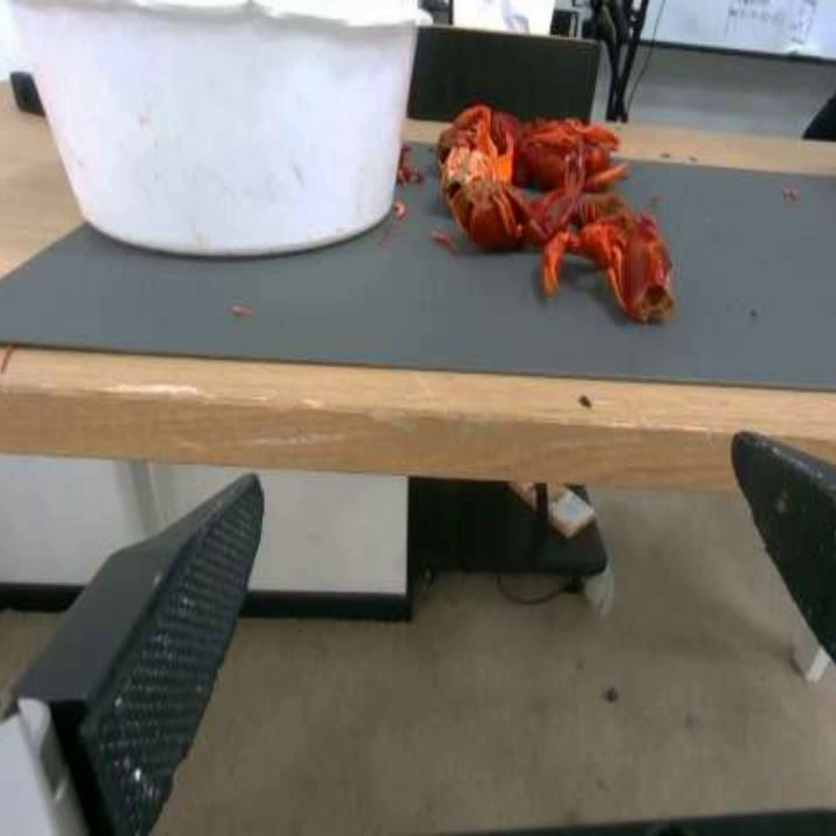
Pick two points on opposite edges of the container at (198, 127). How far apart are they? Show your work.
Real size ≈ 18.0 cm
Opposite edges: (51, 127), (401, 127)
Apparent size = 401 - 51 = 350 px
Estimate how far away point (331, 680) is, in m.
1.07
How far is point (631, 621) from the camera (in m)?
1.21
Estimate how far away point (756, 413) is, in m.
0.22
